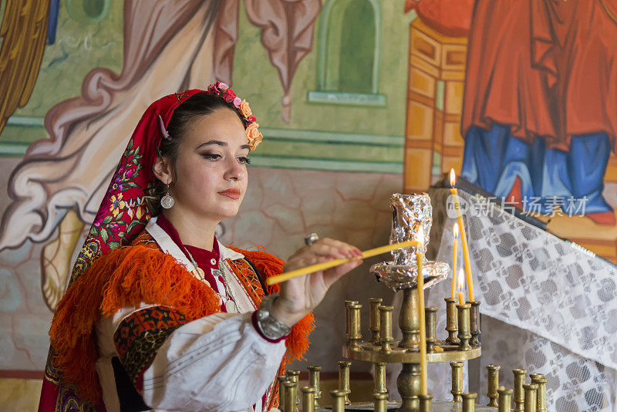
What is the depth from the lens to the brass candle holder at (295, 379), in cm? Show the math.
Edges: (297, 370), (296, 404)
Actual size parallel to the image plane ≈ 5.0 cm
Size in the image = √((297 − 296)² + (404 − 370)²) = 34 px
Focal length ≈ 1470 px
Distance from the camera = focal length × actual size / size in the image = 1470 × 5.0 / 34 = 216.2 cm
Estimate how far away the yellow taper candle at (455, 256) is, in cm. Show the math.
Edges: (455, 222), (454, 299)
Actual size parallel to the image plane ≈ 12.1 cm
Size in the image = √((455 − 454)² + (299 − 222)²) = 77 px
Distance from the camera = focal length × actual size / size in the image = 1470 × 12.1 / 77 = 231.0 cm
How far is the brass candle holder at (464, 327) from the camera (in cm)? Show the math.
Edges: (463, 304), (466, 350)
Actual size parallel to the image plane ≈ 6.8 cm
Size in the image = √((466 − 463)² + (350 − 304)²) = 46 px
Distance from the camera = focal length × actual size / size in the image = 1470 × 6.8 / 46 = 217.3 cm
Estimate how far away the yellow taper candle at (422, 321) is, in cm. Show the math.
Edges: (420, 226), (423, 395)
Actual size parallel to the image plane ≈ 22.8 cm
Size in the image = √((423 − 420)² + (395 − 226)²) = 169 px
Distance from the camera = focal length × actual size / size in the image = 1470 × 22.8 / 169 = 198.3 cm
